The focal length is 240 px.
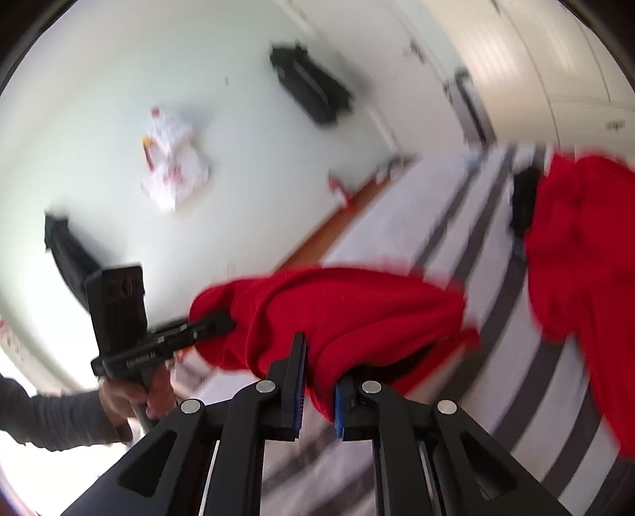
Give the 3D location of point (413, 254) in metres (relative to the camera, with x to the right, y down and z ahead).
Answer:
(0.213, -0.044, 0.514)

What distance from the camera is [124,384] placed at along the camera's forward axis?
0.137 m

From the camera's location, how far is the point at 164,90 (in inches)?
47.59

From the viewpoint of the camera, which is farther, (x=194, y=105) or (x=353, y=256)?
(x=194, y=105)

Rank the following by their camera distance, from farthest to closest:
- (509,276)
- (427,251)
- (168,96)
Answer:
(168,96), (427,251), (509,276)

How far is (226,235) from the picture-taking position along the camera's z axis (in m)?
1.707

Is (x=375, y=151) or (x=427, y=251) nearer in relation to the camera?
(x=427, y=251)

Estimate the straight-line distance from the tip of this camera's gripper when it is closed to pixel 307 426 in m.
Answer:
0.310

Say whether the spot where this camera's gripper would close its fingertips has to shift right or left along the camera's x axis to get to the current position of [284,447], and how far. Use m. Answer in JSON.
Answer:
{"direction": "left", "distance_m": 0.057}

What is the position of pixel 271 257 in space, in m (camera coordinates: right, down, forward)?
(-0.365, -0.129, 1.944)

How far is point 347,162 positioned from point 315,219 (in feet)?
2.470

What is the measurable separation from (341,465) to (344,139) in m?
2.577

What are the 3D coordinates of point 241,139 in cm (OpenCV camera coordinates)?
(-59.8, -105.7, 166.5)

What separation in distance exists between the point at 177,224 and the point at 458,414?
5.864ft

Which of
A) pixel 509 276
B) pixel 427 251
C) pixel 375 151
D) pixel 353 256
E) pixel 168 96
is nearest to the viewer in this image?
pixel 509 276

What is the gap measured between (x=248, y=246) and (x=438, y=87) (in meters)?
1.738

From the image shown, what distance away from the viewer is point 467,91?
2.667ft

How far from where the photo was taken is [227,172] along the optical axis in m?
1.645

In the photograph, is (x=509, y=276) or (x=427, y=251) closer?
(x=509, y=276)

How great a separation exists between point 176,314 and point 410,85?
2455 millimetres

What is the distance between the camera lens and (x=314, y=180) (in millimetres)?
2106

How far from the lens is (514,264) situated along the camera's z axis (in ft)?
1.070

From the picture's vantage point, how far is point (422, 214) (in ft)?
1.989

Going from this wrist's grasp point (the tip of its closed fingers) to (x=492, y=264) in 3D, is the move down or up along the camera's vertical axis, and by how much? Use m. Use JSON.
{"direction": "up", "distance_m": 0.053}

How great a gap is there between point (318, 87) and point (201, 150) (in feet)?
3.600

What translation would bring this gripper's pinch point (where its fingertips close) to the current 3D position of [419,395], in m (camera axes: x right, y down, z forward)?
(0.142, 0.133, 0.162)

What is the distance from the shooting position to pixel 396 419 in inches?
2.70
